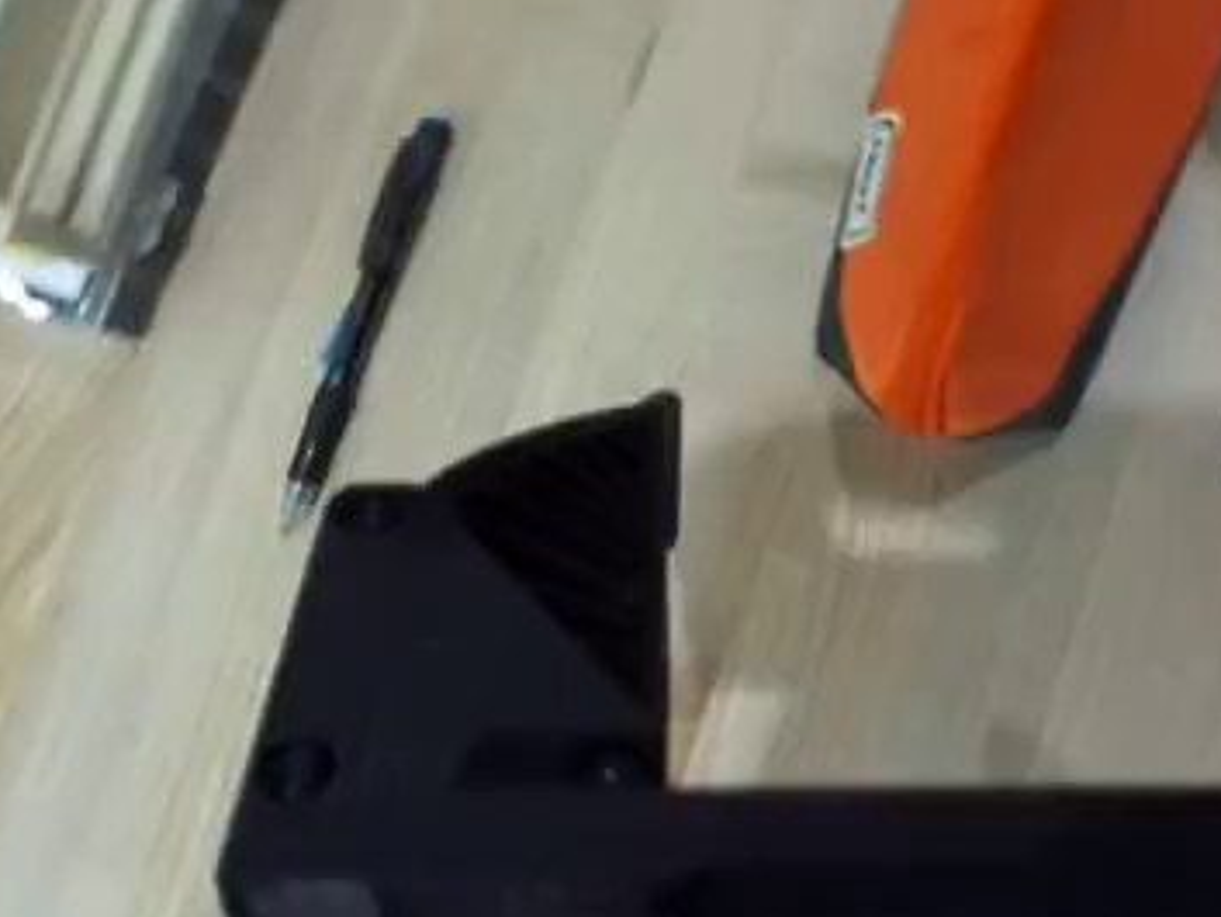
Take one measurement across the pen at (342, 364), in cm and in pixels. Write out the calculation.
Actual size ≈ 14.2 cm
Endpoints: (284, 520), (436, 115)
Size in the image = sqrt((436 - 284)^2 + (520 - 115)^2) = 433 px
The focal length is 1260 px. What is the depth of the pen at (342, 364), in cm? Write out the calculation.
Depth = focal length * actual size / size in the image = 1260 * 14.2 / 433 = 41.3 cm
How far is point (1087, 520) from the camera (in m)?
0.361
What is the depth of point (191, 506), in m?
0.425
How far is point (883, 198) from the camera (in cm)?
33.2
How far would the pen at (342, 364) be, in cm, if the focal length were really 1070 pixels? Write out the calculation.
Depth = focal length * actual size / size in the image = 1070 * 14.2 / 433 = 35.1 cm
